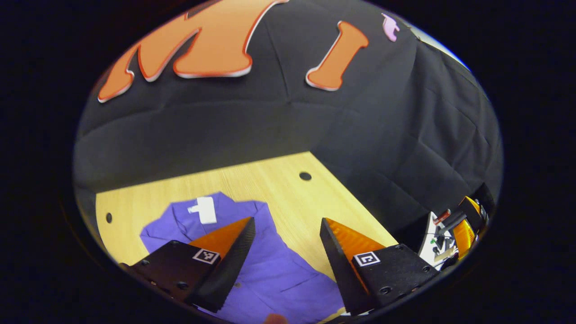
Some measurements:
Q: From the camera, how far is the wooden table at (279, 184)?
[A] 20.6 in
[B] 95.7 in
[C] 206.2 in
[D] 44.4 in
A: [A]
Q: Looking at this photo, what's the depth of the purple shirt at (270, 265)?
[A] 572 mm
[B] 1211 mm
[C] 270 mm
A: [C]
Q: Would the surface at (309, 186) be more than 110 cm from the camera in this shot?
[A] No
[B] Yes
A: [A]
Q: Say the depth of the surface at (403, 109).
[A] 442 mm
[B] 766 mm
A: [A]
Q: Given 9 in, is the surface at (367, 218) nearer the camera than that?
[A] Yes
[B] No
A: [B]
